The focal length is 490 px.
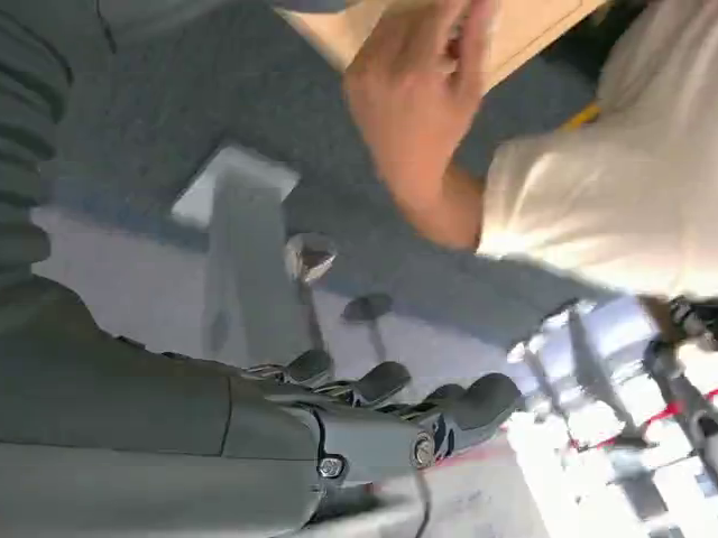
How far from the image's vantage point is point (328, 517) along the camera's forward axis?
95.5 centimetres

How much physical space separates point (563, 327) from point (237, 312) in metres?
3.08

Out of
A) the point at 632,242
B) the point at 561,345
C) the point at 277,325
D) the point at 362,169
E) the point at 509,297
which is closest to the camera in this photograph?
the point at 632,242

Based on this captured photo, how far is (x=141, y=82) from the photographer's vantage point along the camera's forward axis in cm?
117.8

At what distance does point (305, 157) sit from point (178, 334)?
118.7 centimetres

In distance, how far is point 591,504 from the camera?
188.28 inches

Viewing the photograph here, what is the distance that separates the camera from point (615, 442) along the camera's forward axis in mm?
3003

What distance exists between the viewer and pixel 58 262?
1.64 m

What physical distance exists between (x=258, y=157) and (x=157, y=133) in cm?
28.1

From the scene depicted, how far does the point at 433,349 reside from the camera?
3.40 meters

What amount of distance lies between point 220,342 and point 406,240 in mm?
1081

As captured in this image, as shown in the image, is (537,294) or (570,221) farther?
(537,294)

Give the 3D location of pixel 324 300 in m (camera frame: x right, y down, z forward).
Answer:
(-0.165, 0.156, 2.370)

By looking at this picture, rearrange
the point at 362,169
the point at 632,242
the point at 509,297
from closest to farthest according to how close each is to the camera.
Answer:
the point at 632,242
the point at 362,169
the point at 509,297

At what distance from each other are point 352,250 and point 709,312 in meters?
1.31

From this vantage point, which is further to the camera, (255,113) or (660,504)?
(660,504)

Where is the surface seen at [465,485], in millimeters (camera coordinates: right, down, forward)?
(1040, 2130, 4696)

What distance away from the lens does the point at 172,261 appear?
70.92 inches

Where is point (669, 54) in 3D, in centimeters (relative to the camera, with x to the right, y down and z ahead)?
(37.7, -26.1, 57.5)

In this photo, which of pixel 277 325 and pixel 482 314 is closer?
pixel 277 325

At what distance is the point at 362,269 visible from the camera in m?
2.23

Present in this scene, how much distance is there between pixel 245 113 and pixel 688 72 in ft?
3.47

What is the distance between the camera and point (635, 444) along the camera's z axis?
114.63 inches
